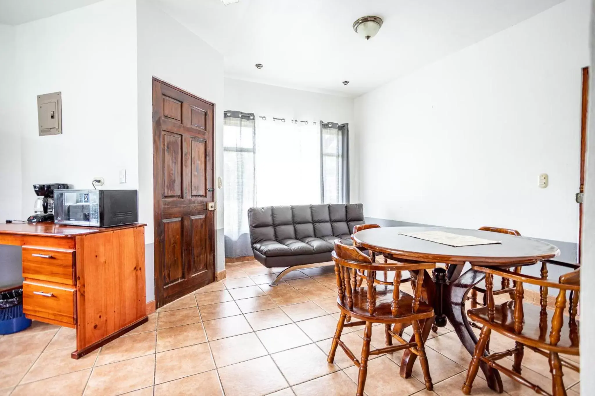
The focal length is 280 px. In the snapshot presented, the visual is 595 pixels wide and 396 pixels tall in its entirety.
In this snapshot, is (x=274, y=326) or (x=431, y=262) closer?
(x=431, y=262)

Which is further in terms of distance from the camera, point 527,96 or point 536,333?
point 527,96

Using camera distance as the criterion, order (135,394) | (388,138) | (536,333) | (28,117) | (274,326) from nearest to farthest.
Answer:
1. (536,333)
2. (135,394)
3. (274,326)
4. (28,117)
5. (388,138)

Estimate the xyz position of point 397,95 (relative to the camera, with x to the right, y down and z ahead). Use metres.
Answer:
(1.54, -1.58, 4.28)

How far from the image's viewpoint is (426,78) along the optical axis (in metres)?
3.79

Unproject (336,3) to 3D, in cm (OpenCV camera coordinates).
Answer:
(36, -177, 252)

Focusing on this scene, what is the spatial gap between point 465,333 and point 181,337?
1.95 meters

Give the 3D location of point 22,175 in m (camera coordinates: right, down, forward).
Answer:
(-2.70, -0.22, 2.73)

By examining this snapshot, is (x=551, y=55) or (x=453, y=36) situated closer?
(x=551, y=55)

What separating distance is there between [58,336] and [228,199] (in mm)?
2384

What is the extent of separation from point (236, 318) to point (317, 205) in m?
2.23

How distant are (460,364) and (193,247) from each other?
2.59 m

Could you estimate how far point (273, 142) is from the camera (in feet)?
14.7

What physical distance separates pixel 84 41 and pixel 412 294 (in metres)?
3.91

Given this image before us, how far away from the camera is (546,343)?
115cm

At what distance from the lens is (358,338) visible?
2.05 meters

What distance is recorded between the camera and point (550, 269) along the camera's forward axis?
258 centimetres

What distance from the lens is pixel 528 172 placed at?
8.95 ft

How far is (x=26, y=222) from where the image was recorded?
242cm

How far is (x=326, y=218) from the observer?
421cm

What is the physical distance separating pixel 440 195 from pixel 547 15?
2.02m

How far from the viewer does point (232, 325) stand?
2.28 meters

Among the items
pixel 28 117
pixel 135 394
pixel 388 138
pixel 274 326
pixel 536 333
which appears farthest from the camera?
pixel 388 138
